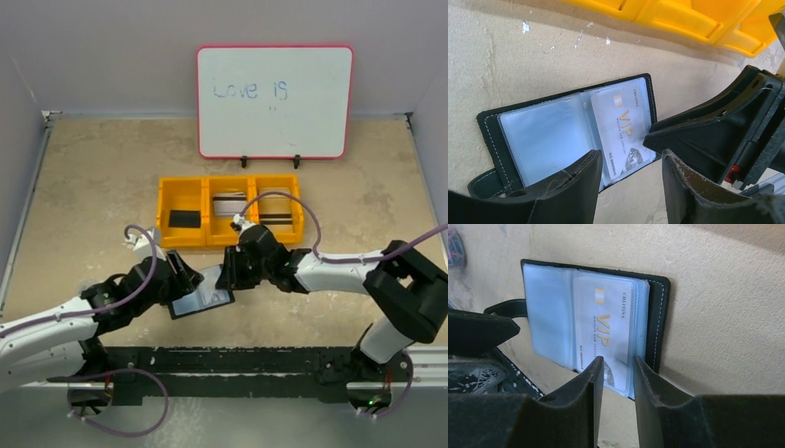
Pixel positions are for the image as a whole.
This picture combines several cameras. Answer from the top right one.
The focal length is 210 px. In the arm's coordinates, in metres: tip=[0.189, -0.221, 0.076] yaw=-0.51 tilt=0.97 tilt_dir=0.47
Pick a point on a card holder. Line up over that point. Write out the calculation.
Card holder: pixel (490, 131)
Spot straight below the gripper: (592, 142)
Error right in the image ≈ -0.077 m
Error up in the image ≈ 0.017 m
Image right, in the arm's axes = (cos(yaw), sin(yaw)) = (cos(-0.51), sin(-0.51)) = (0.873, -0.488)
Image up, in the arm's axes = (-sin(yaw), cos(yaw)) = (0.488, 0.873)
Move = error right × image right + error up × image up = -0.077 × (0.873, -0.488) + 0.017 × (0.488, 0.873) = (-0.059, 0.052) m
Target = tip + move = (0.189, -0.221) + (-0.059, 0.052) = (0.130, -0.169) m
Distance to move = √((-0.059)² + 0.052²) = 0.079 m
Lined up to begin with (within 0.02 m)? 0.079 ≥ 0.02, so no
